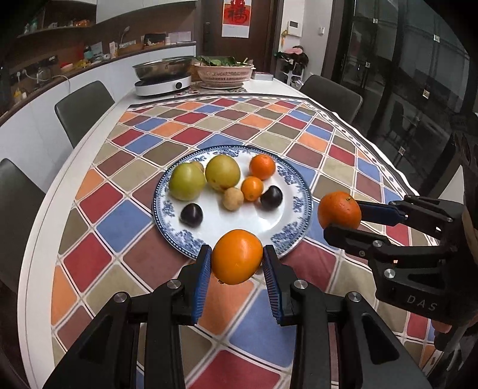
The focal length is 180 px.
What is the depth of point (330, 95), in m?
0.65
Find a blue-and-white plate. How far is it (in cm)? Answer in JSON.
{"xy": [294, 210], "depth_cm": 23.7}
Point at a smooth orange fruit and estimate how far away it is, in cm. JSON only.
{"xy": [237, 255], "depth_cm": 10.6}
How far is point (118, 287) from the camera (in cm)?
16.0
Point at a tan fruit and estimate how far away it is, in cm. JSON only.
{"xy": [232, 199], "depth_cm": 22.7}
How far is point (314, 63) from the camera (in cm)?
146.4
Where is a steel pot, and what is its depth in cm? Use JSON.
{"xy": [163, 75], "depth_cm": 54.0}
